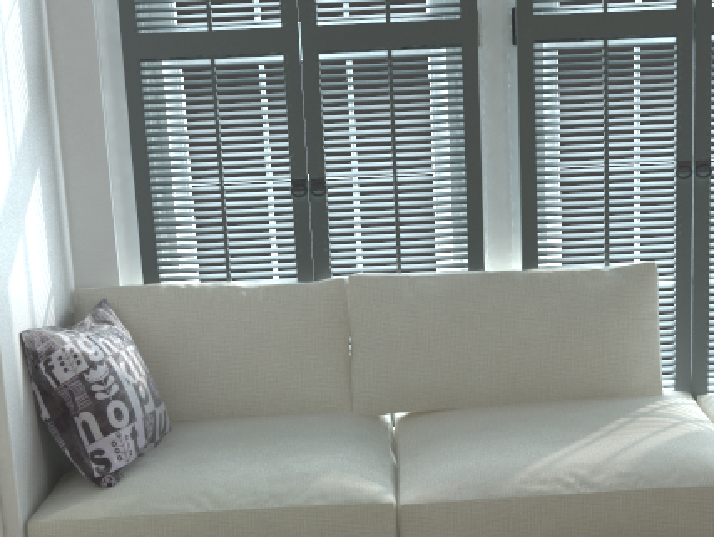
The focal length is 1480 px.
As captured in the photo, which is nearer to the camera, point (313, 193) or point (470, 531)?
point (470, 531)

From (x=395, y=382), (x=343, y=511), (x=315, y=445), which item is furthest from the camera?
(x=395, y=382)

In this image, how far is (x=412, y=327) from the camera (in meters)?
3.65

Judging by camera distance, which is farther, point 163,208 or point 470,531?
point 163,208

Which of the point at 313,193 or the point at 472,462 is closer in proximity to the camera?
the point at 472,462

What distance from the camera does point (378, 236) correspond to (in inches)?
148

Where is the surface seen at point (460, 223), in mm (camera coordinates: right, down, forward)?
(261, -112, 3749)

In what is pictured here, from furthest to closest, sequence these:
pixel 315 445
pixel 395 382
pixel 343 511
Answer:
pixel 395 382
pixel 315 445
pixel 343 511

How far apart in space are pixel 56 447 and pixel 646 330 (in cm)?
146

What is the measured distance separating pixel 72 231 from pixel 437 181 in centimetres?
93

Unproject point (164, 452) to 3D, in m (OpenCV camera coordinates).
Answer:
(-0.44, 0.43, 3.42)

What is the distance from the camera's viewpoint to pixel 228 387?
365 centimetres

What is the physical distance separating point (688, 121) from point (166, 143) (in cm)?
129

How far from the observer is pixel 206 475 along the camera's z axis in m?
3.22

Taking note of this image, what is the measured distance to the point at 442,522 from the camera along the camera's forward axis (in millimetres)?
3074

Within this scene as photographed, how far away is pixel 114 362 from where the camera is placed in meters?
3.35

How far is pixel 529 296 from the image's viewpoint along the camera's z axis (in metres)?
3.66

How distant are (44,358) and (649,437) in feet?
4.42

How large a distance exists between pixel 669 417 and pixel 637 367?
218mm

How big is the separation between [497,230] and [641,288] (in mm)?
395

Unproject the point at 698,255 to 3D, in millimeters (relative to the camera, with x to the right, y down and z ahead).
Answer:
(862, -33, 3742)

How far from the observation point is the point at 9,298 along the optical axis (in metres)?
3.10

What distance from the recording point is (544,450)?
129 inches
